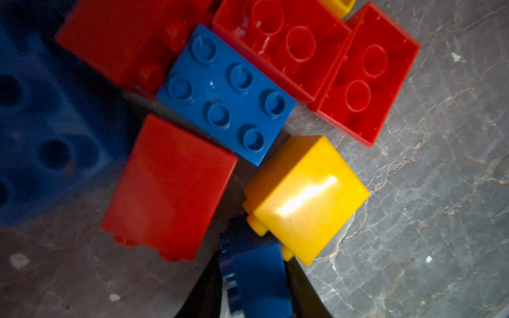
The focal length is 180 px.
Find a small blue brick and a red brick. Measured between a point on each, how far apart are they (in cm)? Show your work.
Small blue brick: at (261, 286), depth ~ 7.0 cm
Red brick: at (168, 186), depth ~ 5.9 cm
Gap across the image ~ 4.9 cm
Depth gap = 7.0 - 5.9 = 1.1 cm
Straight-line distance = sqrt(gap across the image**2 + depth gap**2) = sqrt(4.9**2 + 1.1**2) = 5.0 cm
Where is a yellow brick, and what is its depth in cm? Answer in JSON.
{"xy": [306, 198], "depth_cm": 6.9}
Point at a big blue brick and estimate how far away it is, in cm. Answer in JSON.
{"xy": [41, 131], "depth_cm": 4.5}
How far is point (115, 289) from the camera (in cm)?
9.0
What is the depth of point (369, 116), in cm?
8.3
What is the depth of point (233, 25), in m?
0.073
